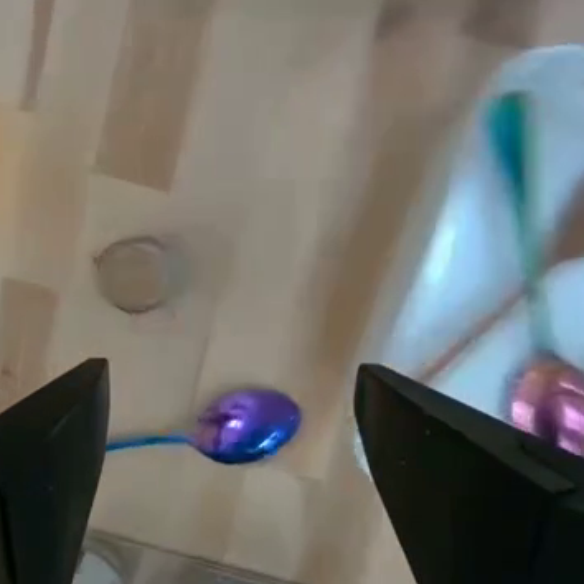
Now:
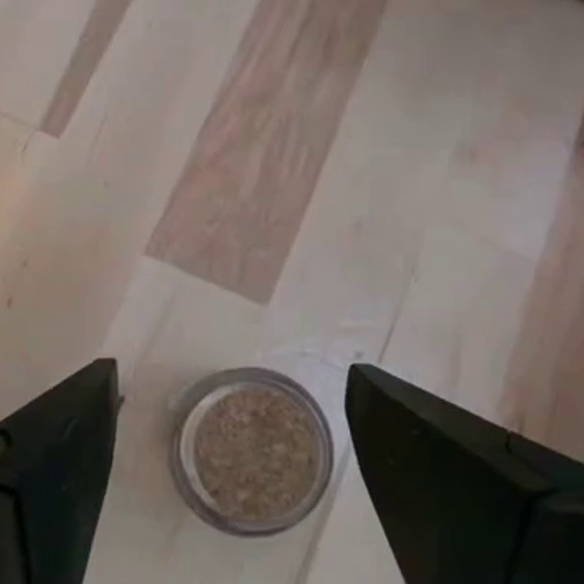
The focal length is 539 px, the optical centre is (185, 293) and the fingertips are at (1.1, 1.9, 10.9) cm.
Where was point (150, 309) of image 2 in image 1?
[100, 206]
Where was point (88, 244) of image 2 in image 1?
[59, 178]
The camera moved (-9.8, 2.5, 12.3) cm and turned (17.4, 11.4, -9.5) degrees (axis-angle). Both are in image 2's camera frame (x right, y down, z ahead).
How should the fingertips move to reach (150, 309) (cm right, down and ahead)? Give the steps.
Same point in image 1: (100, 206)
Lens distortion: small
With the camera's turn undone = (100, 206) rotated by (-17.4, -11.4, 9.5) degrees = (-12, 348)
Disparity in x = -12 - 150 = -162 px
Pixels from centre = -12 - 185 = -197 px
Depth = (focal length * move right - pixels from centre * move ahead) / disparity = (539 * (-9.8) - (-197) * 12.3) / (-162) = (-5282.2 - (-2423.1)) / (-162) = -2859.1 / (-162) = 17.6 cm
Right of the camera = (x - centre x) * depth / focal length = (150 - 185) * 17.6 / 539 = -1.1 cm
Down from the camera = (y - centre y) * depth / focal length = (309 - 293) * 17.6 / 539 = 0.5 cm
From the fingertips = (right, down, depth) - fingertips = (-1.1, 0.5, 17.6) - (1.1, 1.9, 10.9) = (-2.2, -1.4, 6.7) cm
Would the fingertips close on that exact spot? no
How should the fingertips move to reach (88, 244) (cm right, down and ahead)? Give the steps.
Same point in image 1: (59, 178)
Lens distortion: small
With the camera's turn undone = (59, 178) rotated by (-17.4, -11.4, 9.5) degrees = (-48, 312)
Disparity in x = -48 - 88 = -136 px
Pixels from centre = -48 - 185 = -233 px
Depth = (focal length * move right - pixels from centre * move ahead) / disparity = (539 * (-9.8) - (-233) * 12.3) / (-136) = (-5282.2 - (-2865.9)) / (-136) = -2416.3 / (-136) = 17.8 cm
Right of the camera = (x - centre x) * depth / focal length = (88 - 185) * 17.8 / 539 = -3.2 cm
Down from the camera = (y - centre y) * depth / focal length = (244 - 293) * 17.8 / 539 = -1.6 cm
From the fingertips = (right, down, depth) - fingertips = (-3.2, -1.6, 17.8) - (1.1, 1.9, 10.9) = (-4.3, -3.5, 6.9) cm
Would the fingertips close on that exact spot? no
